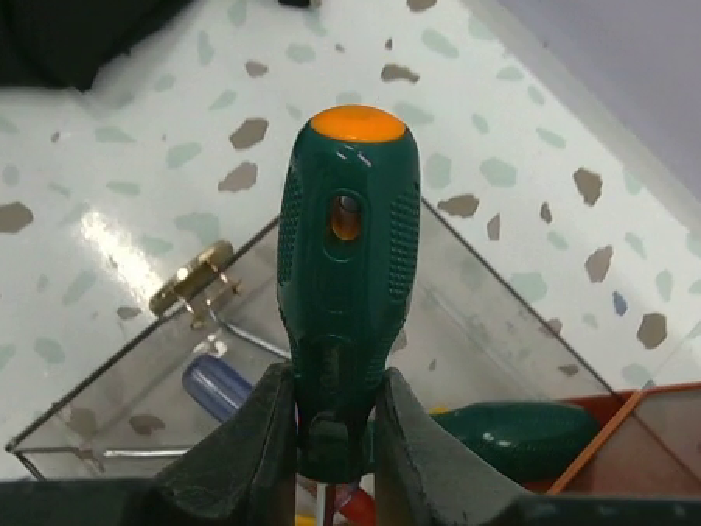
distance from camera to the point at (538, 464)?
21.8 cm.
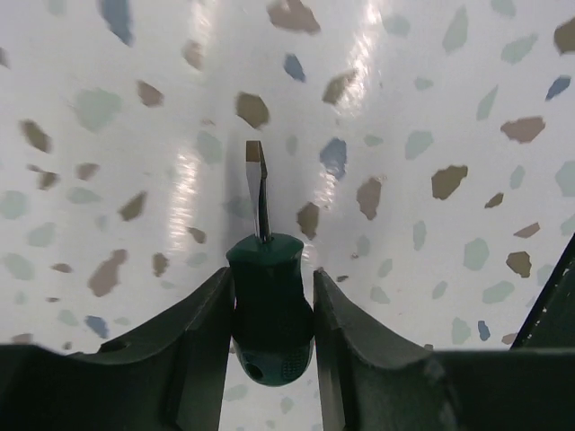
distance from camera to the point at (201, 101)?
14.5 cm.
